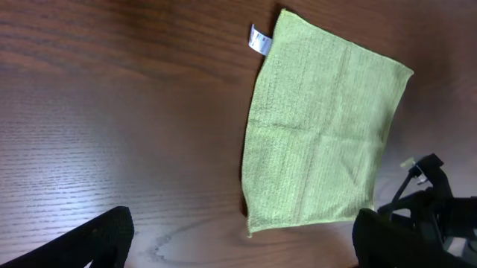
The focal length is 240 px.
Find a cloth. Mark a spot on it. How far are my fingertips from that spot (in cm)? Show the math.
Where the fingertips would meet: pixel (237, 220), depth ~ 9.5 cm
Cloth: pixel (330, 85), depth ~ 37.9 cm
Ahead = object depth - fingertip depth = 37.9 - 9.5 = 28.4 cm
Right of the fingertips ~ 14.3 cm
Down from the fingertips ~ -11.0 cm
Distance = sqrt(ahead**2 + right**2 + down**2) = sqrt(28.4**2 + 14.3**2 + (-11.0)**2) = 33.6 cm
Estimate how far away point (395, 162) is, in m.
0.51
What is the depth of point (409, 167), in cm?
37.1
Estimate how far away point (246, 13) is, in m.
0.29
